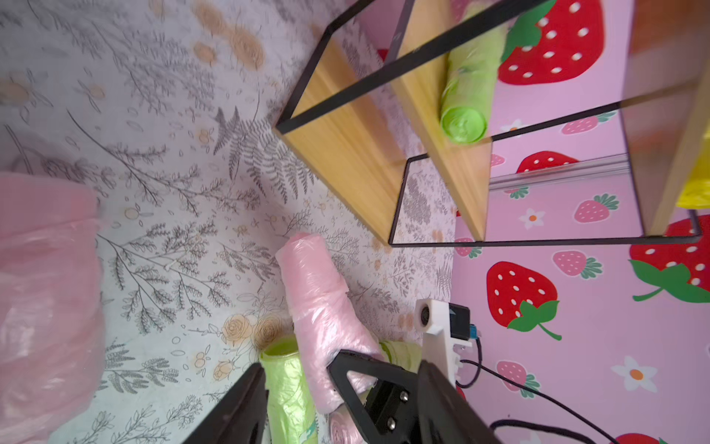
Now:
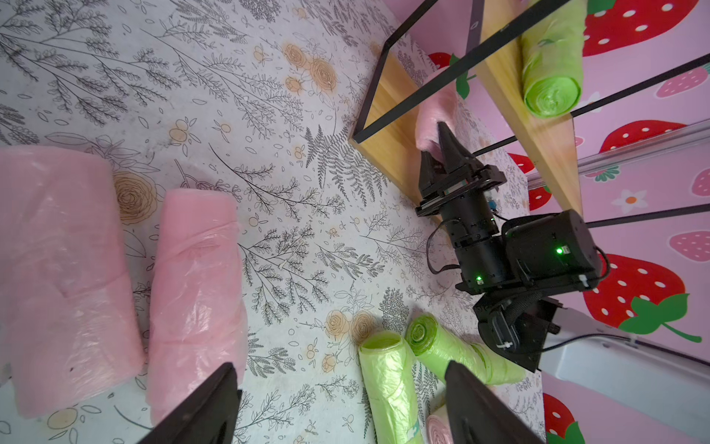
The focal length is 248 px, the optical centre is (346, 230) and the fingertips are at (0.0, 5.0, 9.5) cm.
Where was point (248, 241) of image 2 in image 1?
[122, 237]
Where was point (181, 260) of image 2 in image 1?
out of view
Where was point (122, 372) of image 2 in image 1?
out of view
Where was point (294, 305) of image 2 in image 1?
[182, 310]
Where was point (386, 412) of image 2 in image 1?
[280, 419]
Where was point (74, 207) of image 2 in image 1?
out of view
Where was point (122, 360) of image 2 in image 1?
out of view
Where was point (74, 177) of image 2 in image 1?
out of view
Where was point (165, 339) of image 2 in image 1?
out of view
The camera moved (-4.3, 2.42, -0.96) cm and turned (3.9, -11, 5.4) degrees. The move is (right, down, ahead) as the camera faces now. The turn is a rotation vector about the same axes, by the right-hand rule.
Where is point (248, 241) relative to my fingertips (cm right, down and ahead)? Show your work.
Same point in image 1: (122, 237)
Lens distortion: small
Without the rotation = (122, 237) rotated by (-3.9, 11, -5.4) degrees = (197, 268)
Disparity in x = 197 - 248 = -51 px
Pixels from centre = 197 - 346 = -149 px
Depth = (focal length · move right - pixels from centre · move ahead) / disparity = (248 · (-4.3) - (-149) · (-0.96)) / (-51) = (-1066.4 - 143.04) / (-51) = -1209.44 / (-51) = 23.7 cm
Right of the camera = (x - centre x) · depth / focal length = (248 - 346) · 23.7 / 248 = -9.4 cm
Down from the camera = (y - centre y) · depth / focal length = (241 - 230) · 23.7 / 248 = 1.1 cm
Offset = (right, down, depth) - fingertips = (-9.4, 1.1, 23.7) - (0.0, 5.0, 9.5) = (-9.4, -3.9, 14.2) cm
If I closed now, would that point be between the fingertips? no
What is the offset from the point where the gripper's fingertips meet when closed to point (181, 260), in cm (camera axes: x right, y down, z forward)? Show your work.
Same point in image 1: out of view, so can't triangulate
Depth by eye ≈ 16.8 cm
Right of the camera ≈ -11.1 cm
Down from the camera ≈ 1.9 cm
Offset = (right, down, depth) - fingertips = (-11.1, 1.9, 16.8) - (0.0, 5.0, 9.5) = (-11.1, -3.1, 7.3) cm
If I closed now, would that point be between the fingertips? no
